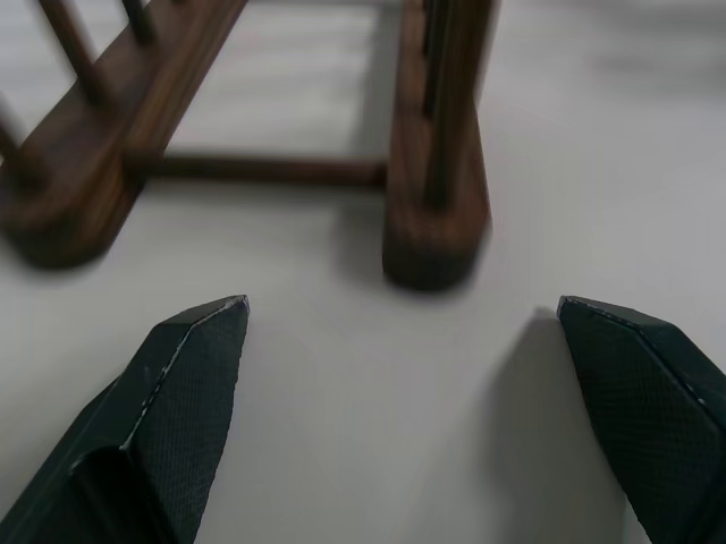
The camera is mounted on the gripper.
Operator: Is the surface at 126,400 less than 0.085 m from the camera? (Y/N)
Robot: Y
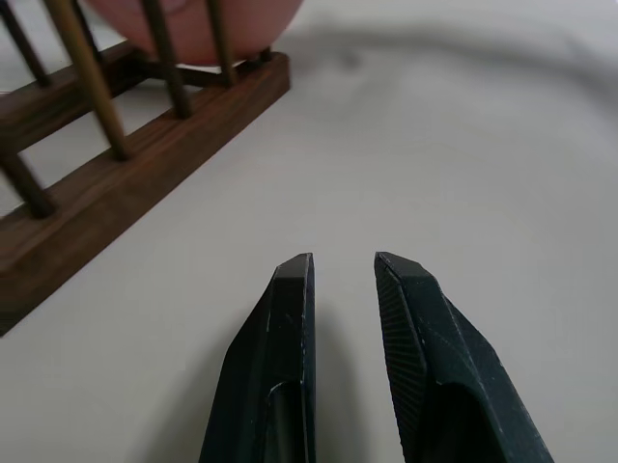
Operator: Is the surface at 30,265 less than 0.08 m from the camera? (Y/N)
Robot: N
